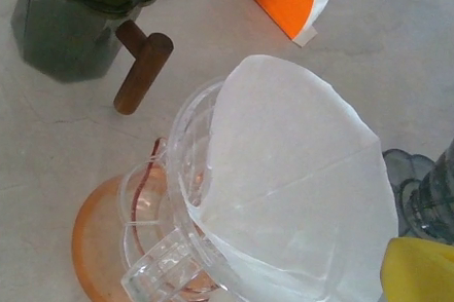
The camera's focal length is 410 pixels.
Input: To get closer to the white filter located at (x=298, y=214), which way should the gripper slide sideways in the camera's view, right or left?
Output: Right.
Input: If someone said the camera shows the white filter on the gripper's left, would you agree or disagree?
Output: Disagree.
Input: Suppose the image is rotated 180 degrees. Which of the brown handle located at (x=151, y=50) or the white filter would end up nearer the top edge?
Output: The white filter.
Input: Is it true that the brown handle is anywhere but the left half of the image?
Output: No.
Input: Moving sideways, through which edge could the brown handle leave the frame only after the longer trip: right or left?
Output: Right.
